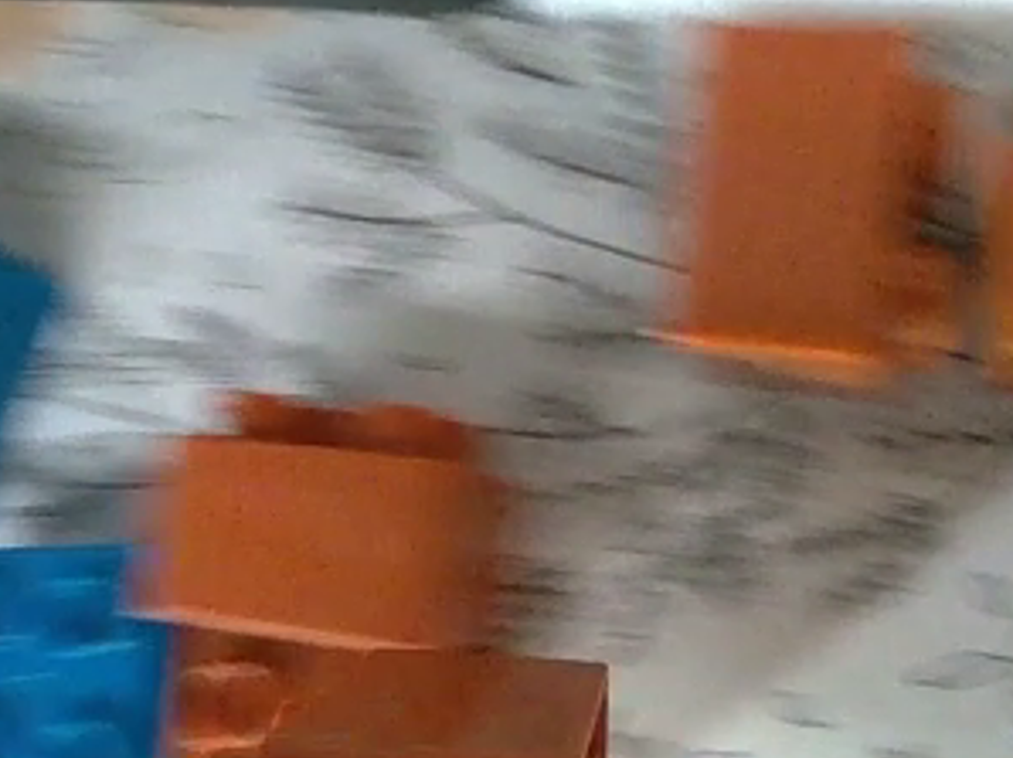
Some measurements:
### Which horizontal direction does the brown lego at (820, 141) take toward the orange brick at (324, 525) in this image, right or left?
left

### Given the orange brick at (324, 525), is the blue brick at (35, 678) left or right of it in the image?
left

### Vertical direction only, in the image: which way is the orange brick at (324, 525) from the brown lego at (820, 141), up or down?
down

### Tell me whether the blue brick at (35, 678) needs to go down or up in the image to reach the brown lego at (820, 141).
up

